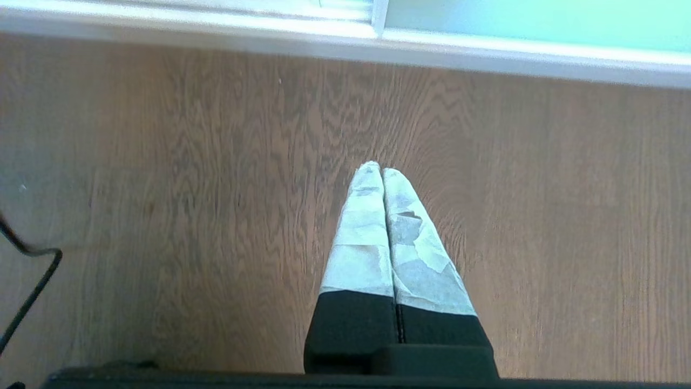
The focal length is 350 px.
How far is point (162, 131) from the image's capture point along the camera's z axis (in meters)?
0.61

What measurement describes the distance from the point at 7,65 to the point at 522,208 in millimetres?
945

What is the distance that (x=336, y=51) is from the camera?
0.59 metres

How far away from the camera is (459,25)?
0.50m

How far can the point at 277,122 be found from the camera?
61.0 centimetres

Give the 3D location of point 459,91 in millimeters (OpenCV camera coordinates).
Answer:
(199, -187, 617)

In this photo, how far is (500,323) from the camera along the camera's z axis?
0.61m

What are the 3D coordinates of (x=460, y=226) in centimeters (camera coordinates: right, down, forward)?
(19.8, 5.4, 61.1)

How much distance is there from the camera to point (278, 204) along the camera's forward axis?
605mm

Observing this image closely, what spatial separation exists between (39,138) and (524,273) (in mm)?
888

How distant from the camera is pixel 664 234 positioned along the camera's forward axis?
0.62 m

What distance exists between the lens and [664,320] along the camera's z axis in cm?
61.5

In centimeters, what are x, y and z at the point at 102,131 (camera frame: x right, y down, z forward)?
(-43.2, -11.4, 60.5)

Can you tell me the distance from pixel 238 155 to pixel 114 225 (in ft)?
0.81

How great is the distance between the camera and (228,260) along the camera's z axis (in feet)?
1.97

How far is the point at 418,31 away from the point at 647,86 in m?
0.46

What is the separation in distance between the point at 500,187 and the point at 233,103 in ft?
1.62

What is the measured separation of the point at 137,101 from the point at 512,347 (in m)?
0.79
